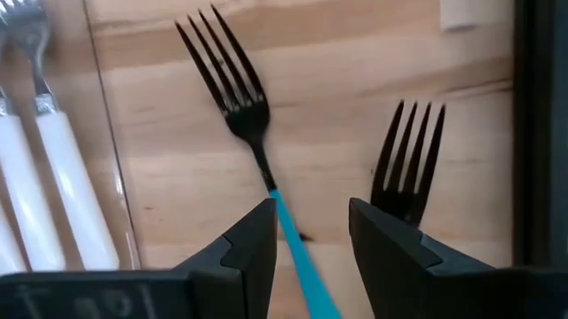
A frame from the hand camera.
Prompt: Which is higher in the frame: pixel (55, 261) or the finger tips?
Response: the finger tips

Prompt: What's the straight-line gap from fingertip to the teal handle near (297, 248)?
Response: 34 mm

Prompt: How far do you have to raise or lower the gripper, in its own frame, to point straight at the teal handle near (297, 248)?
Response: down 30 mm

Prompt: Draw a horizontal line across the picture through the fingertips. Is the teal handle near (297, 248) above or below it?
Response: below

